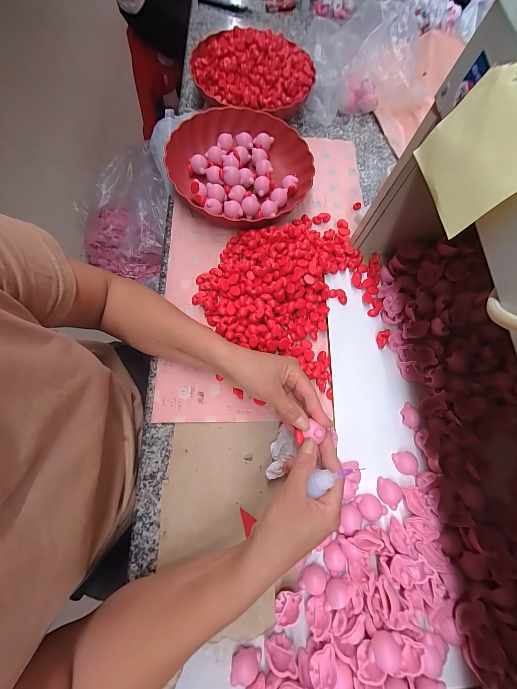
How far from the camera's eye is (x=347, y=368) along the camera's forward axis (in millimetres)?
390

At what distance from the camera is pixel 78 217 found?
1.21 metres

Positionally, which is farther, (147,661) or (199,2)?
(199,2)

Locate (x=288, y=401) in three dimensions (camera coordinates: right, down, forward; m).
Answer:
(0.033, 0.064, 0.279)

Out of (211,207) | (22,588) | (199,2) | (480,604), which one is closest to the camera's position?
(22,588)

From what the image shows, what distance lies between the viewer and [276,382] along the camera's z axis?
278mm

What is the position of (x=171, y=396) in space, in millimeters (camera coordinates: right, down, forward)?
(-121, 72, 347)

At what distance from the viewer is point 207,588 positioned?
23.0 centimetres

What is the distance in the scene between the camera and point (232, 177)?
43.2 centimetres

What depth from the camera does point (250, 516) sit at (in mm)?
308

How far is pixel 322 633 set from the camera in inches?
10.61

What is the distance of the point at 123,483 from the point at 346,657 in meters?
0.31

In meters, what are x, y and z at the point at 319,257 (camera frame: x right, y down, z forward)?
(0.092, -0.133, 0.381)

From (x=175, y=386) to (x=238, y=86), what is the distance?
556 millimetres

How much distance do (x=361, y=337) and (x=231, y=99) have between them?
50.2cm

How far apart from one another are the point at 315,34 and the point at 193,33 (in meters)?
0.33

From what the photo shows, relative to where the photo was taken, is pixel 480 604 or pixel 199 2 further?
pixel 199 2

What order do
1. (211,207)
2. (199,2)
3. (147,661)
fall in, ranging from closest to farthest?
(147,661) → (211,207) → (199,2)

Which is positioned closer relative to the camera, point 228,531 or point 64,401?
point 64,401

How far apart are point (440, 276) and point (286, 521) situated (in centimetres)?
38.3

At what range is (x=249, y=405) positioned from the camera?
35.1 centimetres

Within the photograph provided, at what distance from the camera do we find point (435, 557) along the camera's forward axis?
0.29 m

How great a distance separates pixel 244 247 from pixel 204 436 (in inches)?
11.54
